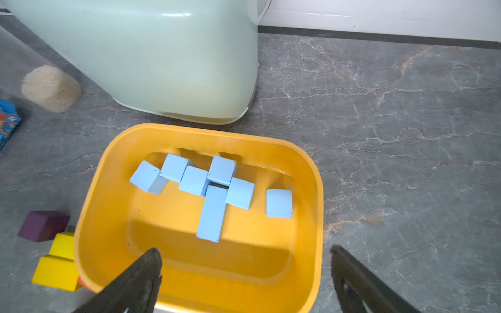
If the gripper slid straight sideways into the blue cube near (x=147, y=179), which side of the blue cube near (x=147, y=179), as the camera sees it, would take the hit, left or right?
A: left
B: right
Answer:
B: right
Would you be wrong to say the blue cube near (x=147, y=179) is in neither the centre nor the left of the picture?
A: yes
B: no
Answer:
A: yes
